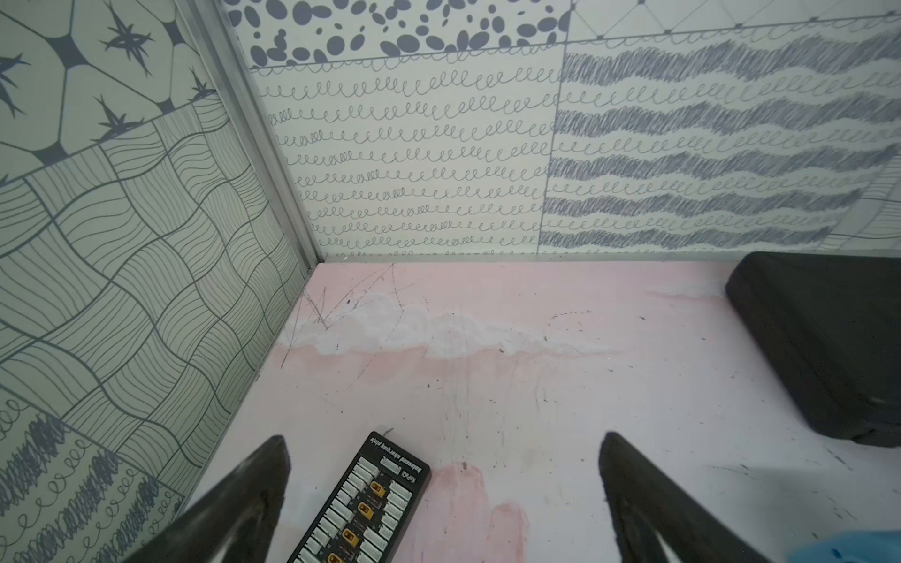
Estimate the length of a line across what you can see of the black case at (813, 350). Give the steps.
True size ≈ 18.2 cm
Edge pixels: (813, 254), (813, 429)
Apparent size = 429 − 254 = 175 px
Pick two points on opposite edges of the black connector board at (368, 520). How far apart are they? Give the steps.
True size ≈ 6.9 cm
Edge pixels: (329, 495), (399, 540)
Apparent size = √((399 − 329)² + (540 − 495)²) = 83 px
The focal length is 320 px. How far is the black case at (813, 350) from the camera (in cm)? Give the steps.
Depth = focal length × true size / apparent size = 320 × 18.2 / 175 = 33.3 cm
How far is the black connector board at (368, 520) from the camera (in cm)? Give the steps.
Depth = focal length × true size / apparent size = 320 × 6.9 / 83 = 26.6 cm
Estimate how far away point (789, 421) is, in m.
0.298
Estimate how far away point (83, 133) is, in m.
0.251
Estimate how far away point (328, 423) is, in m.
0.333
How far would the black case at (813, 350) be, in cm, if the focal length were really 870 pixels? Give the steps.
Depth = focal length × true size / apparent size = 870 × 18.2 / 175 = 90.5 cm
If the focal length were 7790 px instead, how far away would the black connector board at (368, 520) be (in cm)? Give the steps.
Depth = focal length × true size / apparent size = 7790 × 6.9 / 83 = 647.6 cm
